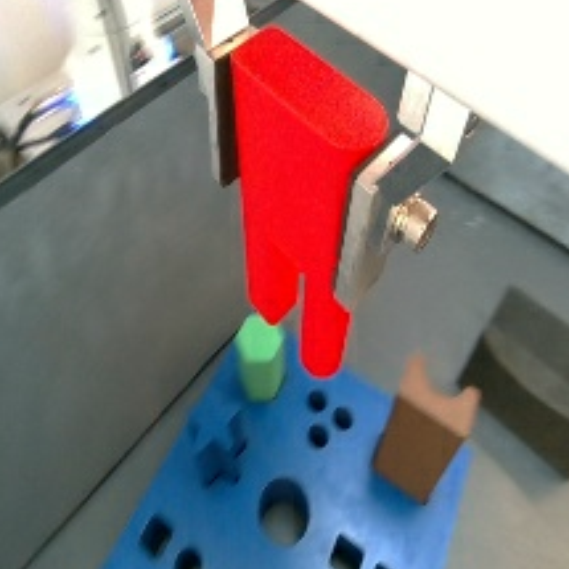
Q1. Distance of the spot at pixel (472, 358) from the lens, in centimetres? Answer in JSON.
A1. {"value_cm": 42.0}

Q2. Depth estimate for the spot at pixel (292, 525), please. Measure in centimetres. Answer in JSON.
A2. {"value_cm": 37.4}

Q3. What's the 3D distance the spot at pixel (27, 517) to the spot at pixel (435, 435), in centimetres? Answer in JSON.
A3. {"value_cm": 34.8}

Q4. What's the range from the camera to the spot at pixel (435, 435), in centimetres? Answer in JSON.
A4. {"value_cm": 28.1}

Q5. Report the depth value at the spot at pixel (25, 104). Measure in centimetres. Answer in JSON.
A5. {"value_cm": 69.1}

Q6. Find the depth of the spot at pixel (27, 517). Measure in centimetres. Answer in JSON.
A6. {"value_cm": 35.2}

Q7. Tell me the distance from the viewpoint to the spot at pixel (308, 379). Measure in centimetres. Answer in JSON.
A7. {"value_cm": 39.7}

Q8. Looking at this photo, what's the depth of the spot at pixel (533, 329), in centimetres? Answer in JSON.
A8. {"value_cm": 46.4}

